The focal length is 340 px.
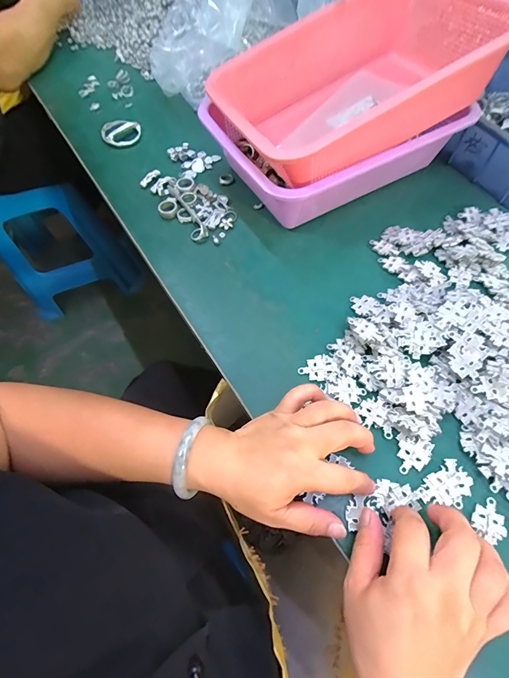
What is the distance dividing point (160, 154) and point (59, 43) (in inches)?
16.36

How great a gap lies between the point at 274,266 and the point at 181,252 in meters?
0.121

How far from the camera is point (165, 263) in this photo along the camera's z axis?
42.3 cm

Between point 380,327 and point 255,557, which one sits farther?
point 255,557

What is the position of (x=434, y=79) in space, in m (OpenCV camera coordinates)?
(0.170, -0.245, 0.320)

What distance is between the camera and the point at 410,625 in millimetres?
204

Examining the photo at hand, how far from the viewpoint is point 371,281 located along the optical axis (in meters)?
0.391

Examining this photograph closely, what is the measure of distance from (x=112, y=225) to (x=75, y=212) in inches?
5.72

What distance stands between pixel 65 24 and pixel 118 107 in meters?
0.323

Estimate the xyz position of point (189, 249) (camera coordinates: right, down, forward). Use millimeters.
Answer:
(-83, -114, 429)

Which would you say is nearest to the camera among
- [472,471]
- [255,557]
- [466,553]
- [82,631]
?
[82,631]

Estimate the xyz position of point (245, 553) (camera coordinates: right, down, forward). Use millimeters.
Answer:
(-10, 239, 377)

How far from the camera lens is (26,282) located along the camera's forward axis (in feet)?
3.647

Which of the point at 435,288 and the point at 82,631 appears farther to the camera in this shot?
the point at 435,288

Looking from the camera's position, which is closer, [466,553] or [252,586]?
[466,553]

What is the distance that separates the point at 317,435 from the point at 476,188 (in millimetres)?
421

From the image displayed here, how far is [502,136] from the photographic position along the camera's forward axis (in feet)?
1.341

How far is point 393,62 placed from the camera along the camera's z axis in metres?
0.469

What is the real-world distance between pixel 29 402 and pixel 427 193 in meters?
0.518

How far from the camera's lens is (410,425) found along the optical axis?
300 mm

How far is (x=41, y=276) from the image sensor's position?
1092mm

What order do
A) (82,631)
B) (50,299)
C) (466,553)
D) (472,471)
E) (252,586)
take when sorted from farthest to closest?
(50,299) → (252,586) → (472,471) → (466,553) → (82,631)

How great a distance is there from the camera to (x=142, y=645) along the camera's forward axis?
0.571ft
